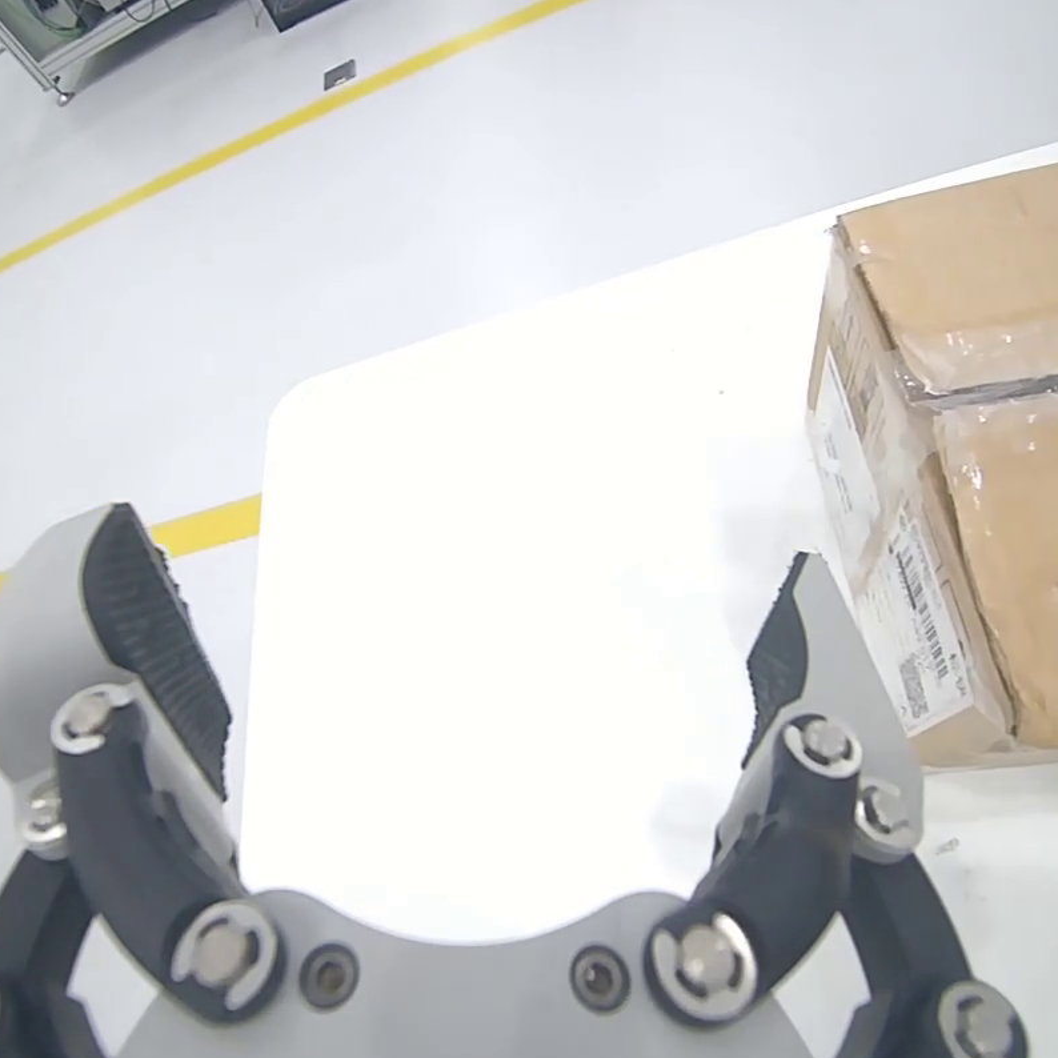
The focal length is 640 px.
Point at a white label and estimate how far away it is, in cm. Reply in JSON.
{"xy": [904, 617], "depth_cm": 27.9}
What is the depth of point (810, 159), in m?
1.290
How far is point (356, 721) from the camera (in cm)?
45.7
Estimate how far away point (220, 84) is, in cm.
229.5
